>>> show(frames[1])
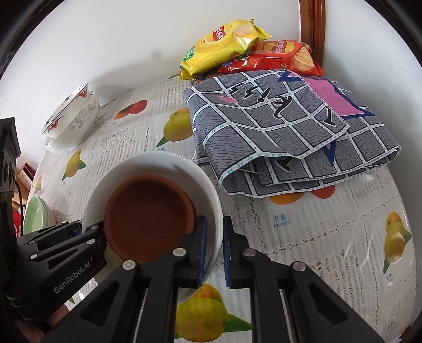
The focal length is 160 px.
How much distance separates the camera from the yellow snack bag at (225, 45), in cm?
approx. 21.0 cm
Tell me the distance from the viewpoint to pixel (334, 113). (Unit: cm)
approx. 15.2 cm
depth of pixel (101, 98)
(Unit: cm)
approx. 35.7 cm
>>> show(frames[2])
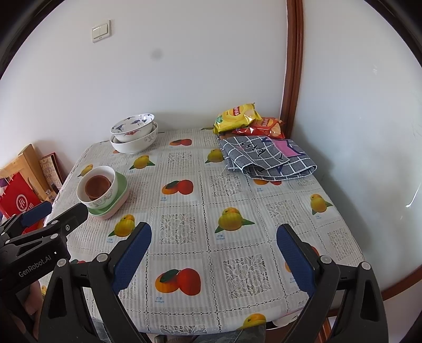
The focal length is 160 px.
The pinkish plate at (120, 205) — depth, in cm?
approx. 35.4 cm
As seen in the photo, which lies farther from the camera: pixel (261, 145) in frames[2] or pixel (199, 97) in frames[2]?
pixel (199, 97) in frames[2]
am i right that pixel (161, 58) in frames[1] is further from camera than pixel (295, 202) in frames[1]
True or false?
true
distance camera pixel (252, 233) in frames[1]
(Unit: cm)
approx. 14.1 cm
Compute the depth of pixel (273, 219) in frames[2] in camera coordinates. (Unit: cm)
approx. 34.2 cm
